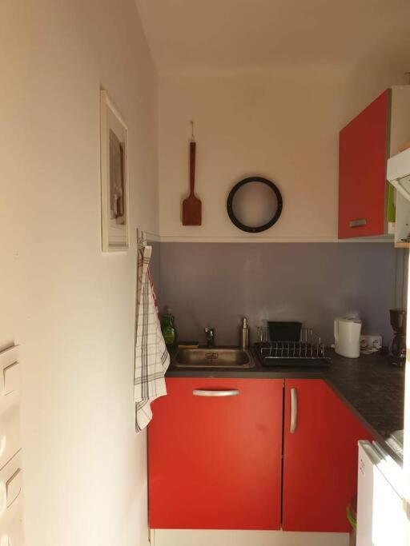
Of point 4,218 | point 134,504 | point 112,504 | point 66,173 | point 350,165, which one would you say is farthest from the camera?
point 350,165

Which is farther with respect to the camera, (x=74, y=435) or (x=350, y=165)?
(x=350, y=165)

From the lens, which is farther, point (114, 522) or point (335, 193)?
point (335, 193)

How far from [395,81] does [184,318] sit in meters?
1.89

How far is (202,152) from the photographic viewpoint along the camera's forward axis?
7.57ft

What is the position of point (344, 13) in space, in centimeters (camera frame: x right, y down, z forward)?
(63, -117, 168)

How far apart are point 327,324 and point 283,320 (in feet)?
0.92

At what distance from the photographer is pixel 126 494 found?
55.8 inches

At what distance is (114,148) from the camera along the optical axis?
3.96 ft

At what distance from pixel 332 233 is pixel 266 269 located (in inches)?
18.4

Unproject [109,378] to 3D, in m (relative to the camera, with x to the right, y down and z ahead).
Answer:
(-0.30, 0.33, 1.17)

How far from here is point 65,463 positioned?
0.81 meters

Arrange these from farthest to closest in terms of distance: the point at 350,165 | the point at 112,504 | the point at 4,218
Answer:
the point at 350,165
the point at 112,504
the point at 4,218

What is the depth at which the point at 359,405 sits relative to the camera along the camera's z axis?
1441mm

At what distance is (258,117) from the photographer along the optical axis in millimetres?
2283

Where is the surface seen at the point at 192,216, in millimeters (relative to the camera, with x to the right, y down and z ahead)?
(-76, -349, 2297)

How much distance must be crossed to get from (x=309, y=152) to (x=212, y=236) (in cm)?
78

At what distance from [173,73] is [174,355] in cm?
168

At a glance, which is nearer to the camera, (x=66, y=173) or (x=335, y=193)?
(x=66, y=173)

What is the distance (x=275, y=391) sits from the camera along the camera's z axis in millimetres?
1849

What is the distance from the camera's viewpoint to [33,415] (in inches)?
26.1

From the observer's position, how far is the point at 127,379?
1433 millimetres

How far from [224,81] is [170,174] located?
649 mm
